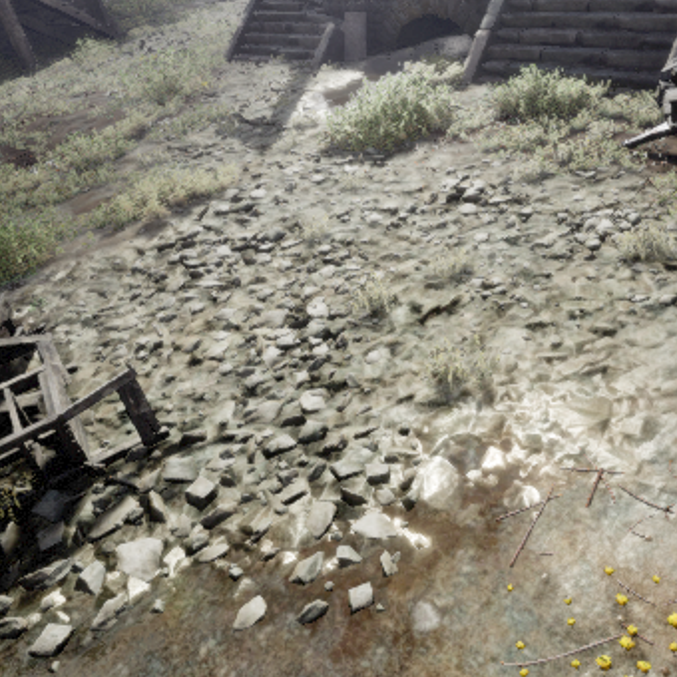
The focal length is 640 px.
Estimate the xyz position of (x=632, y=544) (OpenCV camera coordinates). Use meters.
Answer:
(1.47, 1.02, 3.18)

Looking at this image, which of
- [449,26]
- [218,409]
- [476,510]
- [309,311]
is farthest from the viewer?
[449,26]

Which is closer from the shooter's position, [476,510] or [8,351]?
[476,510]

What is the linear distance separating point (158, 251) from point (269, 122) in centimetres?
417

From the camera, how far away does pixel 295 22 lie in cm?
1481

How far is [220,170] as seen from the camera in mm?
8558

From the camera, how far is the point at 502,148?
25.1 ft

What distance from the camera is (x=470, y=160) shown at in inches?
297

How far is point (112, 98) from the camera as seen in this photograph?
14.3 m

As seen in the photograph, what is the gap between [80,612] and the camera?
381 centimetres

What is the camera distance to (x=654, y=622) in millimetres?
2885

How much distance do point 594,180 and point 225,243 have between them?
13.2ft

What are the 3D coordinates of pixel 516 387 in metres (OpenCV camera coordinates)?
(1.21, 0.32, 4.24)

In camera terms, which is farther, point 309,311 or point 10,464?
point 309,311

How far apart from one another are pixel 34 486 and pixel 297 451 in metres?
1.58

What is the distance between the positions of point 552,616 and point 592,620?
0.18m

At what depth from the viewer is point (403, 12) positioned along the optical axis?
12610 mm

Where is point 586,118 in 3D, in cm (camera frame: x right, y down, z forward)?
(313, -277, 736)

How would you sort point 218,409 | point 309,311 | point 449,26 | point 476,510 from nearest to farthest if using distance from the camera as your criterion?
point 476,510 → point 218,409 → point 309,311 → point 449,26

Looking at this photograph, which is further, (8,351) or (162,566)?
(8,351)

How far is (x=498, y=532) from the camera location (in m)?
3.45

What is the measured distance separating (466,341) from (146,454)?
2.29 m

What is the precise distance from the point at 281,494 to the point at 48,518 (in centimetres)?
138
